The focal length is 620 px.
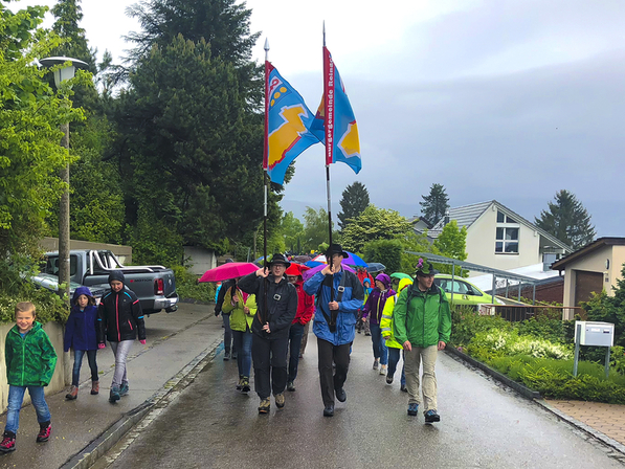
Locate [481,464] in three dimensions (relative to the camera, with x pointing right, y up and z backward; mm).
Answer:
(1571, -2142, -5753)

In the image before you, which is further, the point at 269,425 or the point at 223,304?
the point at 223,304

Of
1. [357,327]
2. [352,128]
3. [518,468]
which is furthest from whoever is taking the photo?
[357,327]

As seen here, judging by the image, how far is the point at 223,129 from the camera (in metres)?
27.5

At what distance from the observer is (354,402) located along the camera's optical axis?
8.25m

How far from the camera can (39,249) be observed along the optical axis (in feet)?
27.9

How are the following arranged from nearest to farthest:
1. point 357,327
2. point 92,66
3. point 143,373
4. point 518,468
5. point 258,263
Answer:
point 518,468 → point 143,373 → point 258,263 → point 357,327 → point 92,66

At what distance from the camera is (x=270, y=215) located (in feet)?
105

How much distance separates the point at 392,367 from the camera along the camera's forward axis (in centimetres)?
946

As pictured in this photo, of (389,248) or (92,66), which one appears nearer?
(389,248)

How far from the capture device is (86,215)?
90.5 feet

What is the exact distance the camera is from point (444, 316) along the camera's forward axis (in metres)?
7.44

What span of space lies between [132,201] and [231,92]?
741 centimetres

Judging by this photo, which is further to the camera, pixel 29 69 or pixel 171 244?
pixel 171 244

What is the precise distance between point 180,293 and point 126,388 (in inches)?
724

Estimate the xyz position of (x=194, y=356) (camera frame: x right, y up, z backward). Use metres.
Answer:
(-2.31, -2.38, -12.02)

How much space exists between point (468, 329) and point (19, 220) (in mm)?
10517

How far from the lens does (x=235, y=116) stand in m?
28.2

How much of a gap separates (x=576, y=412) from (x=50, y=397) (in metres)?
6.89

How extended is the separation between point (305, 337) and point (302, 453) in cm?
665

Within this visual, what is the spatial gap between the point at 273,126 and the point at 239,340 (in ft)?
10.2

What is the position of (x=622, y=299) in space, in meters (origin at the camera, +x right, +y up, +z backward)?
(5.52, -1.17, -11.03)

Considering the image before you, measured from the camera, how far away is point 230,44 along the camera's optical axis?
32461mm
